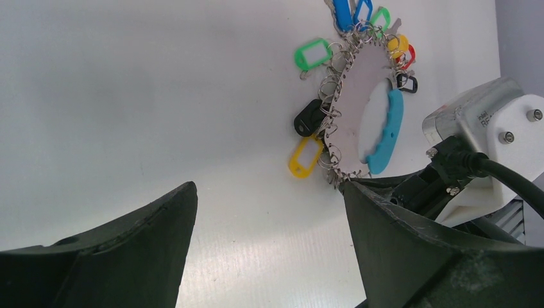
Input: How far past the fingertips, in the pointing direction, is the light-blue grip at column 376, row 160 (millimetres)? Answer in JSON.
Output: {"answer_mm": 116}
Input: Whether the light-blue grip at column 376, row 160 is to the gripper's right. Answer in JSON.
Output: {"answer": true}
